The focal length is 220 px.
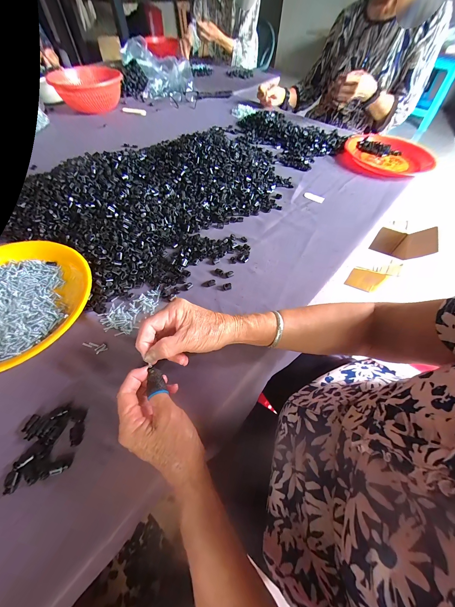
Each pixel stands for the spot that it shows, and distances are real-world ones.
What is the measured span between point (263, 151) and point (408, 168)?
466 millimetres

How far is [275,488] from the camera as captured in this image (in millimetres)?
280

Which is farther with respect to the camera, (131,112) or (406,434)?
(131,112)

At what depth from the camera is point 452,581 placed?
0.383ft

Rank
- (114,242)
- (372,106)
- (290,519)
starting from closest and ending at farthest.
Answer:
(290,519) < (114,242) < (372,106)

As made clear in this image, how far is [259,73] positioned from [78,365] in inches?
62.59

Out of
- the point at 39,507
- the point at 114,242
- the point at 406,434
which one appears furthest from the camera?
the point at 114,242

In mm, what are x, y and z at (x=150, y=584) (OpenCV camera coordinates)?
(-195, 715, 535)

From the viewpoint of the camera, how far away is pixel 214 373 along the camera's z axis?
0.311 m

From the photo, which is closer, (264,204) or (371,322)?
(371,322)

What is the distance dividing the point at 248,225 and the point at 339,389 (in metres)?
0.377

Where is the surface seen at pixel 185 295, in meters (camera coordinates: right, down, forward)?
(-0.073, -0.012, 0.392)

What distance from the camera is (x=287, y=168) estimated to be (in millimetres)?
664

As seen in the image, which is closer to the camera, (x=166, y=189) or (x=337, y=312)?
(x=337, y=312)

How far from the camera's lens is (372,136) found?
764mm

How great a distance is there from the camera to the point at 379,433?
20.3 centimetres

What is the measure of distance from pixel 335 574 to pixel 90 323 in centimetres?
42.2

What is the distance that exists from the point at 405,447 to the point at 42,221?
0.655 m

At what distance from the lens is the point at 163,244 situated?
0.455 m

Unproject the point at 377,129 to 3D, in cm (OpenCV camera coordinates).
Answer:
(65.3, -75.4, 99.9)

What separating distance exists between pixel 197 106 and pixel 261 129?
0.378 metres

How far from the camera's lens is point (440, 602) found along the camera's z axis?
117 mm

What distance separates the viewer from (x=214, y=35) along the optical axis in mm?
1116
